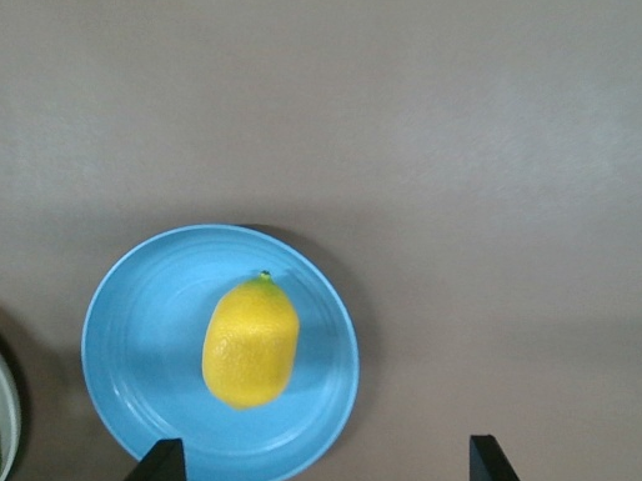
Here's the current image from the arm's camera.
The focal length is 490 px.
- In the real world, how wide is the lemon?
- roughly 5.8 centimeters
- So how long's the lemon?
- roughly 9.1 centimeters
